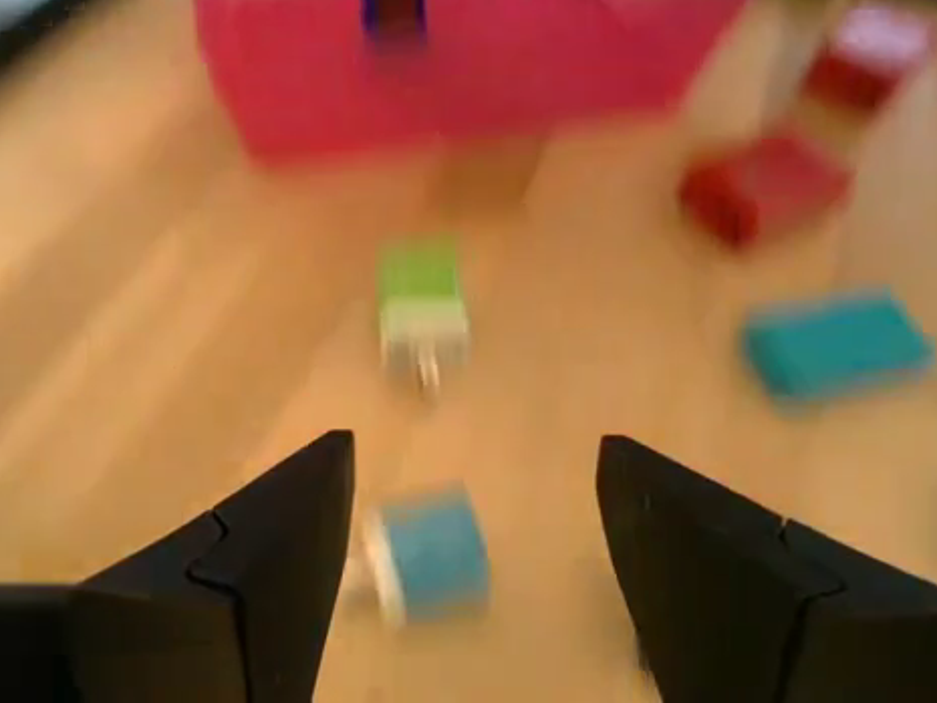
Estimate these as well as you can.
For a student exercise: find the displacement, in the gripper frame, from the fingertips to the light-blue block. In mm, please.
left 6 mm, down 68 mm and forward 65 mm
